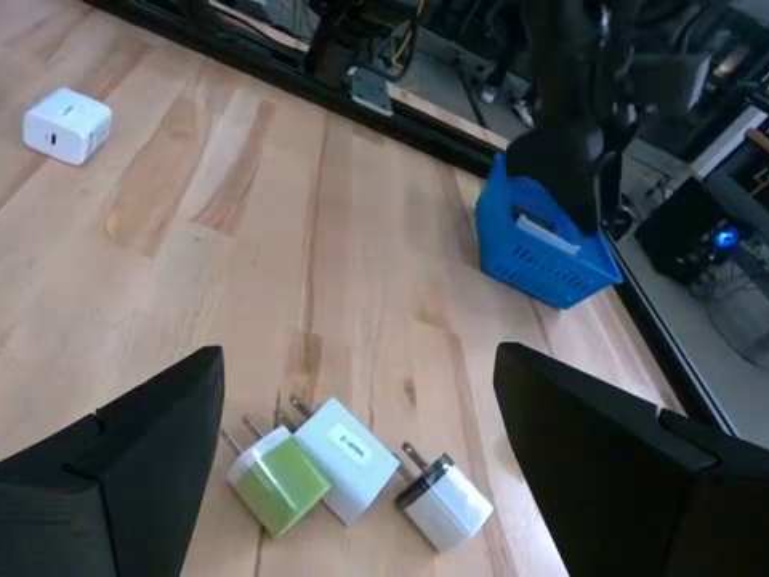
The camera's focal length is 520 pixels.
**Question:** In a horizontally mirrored copy of this shot, the green charger at (279, 481) sits on which side of the white charger at (442, 502), left or right?
**Answer:** Right

**Question:** For a grab at the centre of this view, which way would the grab be too far relative to the white plug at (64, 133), right or left?
**Answer:** Right

**Question:** If the image were cropped to keep only x < width / 2, would the white plug be cut out?
**Answer:** No

**Question:** Suppose something hits the white charger at (442, 502) on the side next to the green charger at (279, 481). Does the white charger at (442, 502) move right or left in the image?
**Answer:** Right

**Question:** Which side of the photo, bottom or top, should a crop start from so that the green charger at (279, 481) disappears before the white plug?
**Answer:** Bottom

**Question:** Raising the minimum range of a depth filter until one of the green charger at (279, 481) or the white plug is dropped, which goes first?
**Answer:** The green charger

